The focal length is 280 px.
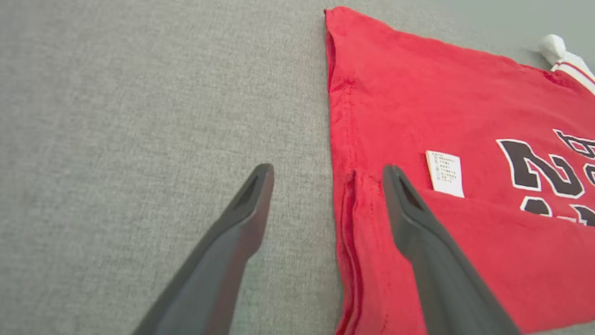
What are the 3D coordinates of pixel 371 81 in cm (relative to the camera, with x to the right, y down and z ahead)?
(5.7, -6.6, 20.5)

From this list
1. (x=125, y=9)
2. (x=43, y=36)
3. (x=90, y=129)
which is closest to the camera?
(x=90, y=129)

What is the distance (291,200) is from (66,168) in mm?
114

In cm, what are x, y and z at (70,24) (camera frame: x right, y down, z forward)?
(-15.1, -9.6, 18.5)

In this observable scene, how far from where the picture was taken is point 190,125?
0.544 ft

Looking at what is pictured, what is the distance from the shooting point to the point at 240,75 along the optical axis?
189 millimetres

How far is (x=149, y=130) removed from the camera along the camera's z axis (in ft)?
0.524

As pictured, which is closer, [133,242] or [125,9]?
[133,242]

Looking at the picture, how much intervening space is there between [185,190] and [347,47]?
0.521ft

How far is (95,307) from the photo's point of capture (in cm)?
12.4

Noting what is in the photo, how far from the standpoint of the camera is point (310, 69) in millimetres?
205

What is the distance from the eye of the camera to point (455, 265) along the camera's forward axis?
0.063 metres

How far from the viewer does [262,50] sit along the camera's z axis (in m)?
0.204

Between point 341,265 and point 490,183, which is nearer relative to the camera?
point 341,265

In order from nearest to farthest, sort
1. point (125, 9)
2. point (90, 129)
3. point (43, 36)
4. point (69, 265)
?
point (69, 265) < point (90, 129) < point (43, 36) < point (125, 9)

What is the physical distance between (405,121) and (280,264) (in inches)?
5.19

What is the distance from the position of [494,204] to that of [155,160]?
0.214 m

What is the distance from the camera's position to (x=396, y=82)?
21.3cm

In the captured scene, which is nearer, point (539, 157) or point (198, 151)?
point (198, 151)

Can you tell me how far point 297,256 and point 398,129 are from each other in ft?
0.369

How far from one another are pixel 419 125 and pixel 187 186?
16.1cm

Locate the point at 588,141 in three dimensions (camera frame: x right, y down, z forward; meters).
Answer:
(0.283, -0.025, 0.236)

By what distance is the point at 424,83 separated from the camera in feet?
0.726
